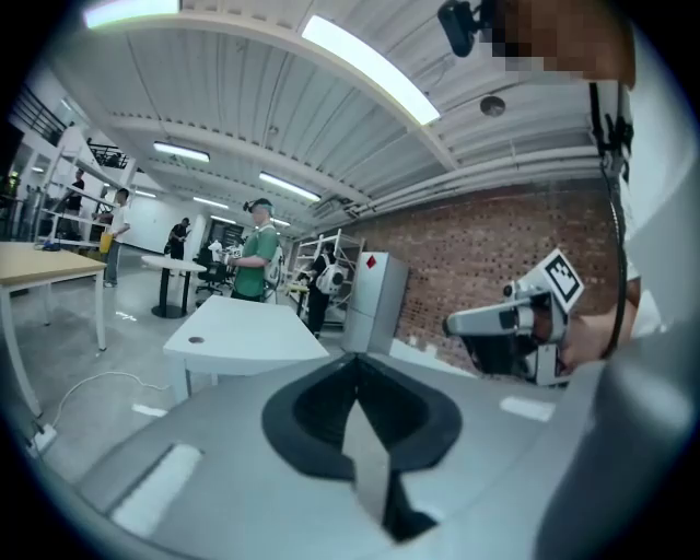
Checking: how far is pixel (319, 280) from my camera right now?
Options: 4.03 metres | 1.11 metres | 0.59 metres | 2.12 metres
2.12 metres

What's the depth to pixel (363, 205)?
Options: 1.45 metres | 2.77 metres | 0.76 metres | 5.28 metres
2.77 metres

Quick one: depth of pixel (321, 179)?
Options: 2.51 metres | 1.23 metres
2.51 metres

